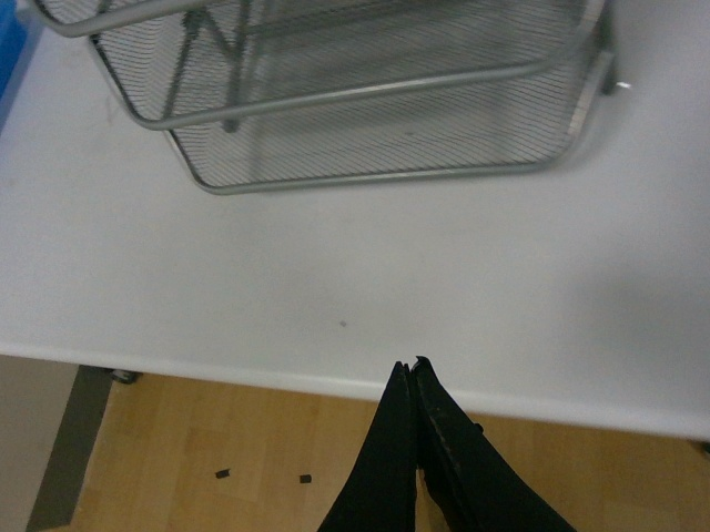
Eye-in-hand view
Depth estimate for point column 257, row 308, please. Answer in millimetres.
313 millimetres

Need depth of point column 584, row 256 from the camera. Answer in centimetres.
24.9 centimetres

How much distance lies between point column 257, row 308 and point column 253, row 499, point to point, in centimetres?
88.0 centimetres

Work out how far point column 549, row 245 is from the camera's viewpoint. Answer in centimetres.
25.7 centimetres

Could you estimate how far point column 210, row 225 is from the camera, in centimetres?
35.1 centimetres

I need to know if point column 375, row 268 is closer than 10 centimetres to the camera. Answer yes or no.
No

